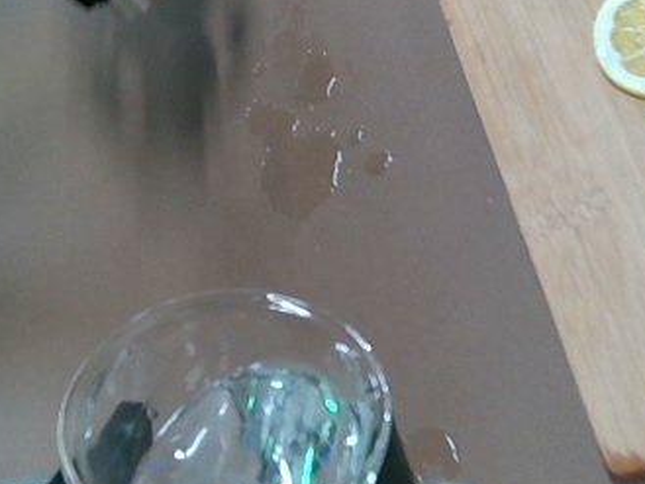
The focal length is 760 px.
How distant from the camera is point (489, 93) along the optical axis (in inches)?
12.72

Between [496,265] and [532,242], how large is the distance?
1.00 inches

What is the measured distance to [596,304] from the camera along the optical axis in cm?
27.5

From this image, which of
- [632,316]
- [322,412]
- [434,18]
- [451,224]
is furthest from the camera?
[434,18]

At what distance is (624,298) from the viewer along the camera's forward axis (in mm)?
271

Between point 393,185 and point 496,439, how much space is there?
0.396 feet

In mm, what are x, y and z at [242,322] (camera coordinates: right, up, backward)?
(-20, -19, -188)

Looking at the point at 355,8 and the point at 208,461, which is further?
the point at 355,8

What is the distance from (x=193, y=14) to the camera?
1.529 feet

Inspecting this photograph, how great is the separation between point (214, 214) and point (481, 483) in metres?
0.191

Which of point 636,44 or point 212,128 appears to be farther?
point 212,128

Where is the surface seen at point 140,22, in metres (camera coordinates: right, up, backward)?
(-0.121, 0.146, -0.490)

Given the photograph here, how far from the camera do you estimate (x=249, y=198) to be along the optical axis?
394 millimetres

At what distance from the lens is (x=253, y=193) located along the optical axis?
0.394 metres

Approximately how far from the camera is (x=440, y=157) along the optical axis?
1.132 feet

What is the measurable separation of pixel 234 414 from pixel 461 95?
231mm

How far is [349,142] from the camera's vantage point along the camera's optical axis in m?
0.373

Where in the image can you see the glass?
(228, 449)
